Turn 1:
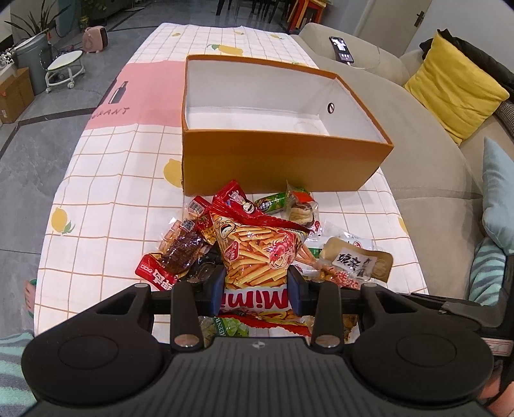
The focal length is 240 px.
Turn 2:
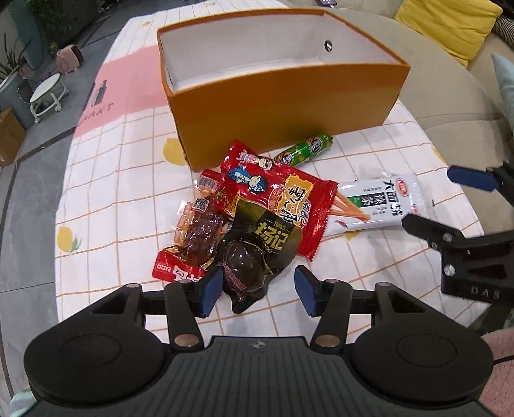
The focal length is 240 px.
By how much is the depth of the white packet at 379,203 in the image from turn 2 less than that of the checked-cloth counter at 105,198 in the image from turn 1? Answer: 0.055 m.
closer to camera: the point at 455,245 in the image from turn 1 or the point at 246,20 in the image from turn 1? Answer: The point at 455,245 in the image from turn 1.
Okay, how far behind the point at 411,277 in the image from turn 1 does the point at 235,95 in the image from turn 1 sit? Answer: 0.084 m.
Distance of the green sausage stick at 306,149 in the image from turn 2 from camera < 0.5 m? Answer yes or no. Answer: Yes.
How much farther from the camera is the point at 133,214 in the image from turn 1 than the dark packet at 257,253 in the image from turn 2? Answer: 0.090 m.
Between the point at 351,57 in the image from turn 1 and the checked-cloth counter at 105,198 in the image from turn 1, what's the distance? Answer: 1.066 m.
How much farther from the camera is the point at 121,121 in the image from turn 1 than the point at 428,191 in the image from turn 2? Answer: 0.094 m.
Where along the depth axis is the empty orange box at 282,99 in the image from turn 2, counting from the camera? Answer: 0.217 m.
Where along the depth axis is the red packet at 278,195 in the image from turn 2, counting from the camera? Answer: 0.228 m.
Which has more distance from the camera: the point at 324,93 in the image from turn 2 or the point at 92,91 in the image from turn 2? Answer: The point at 92,91 in the image from turn 2.
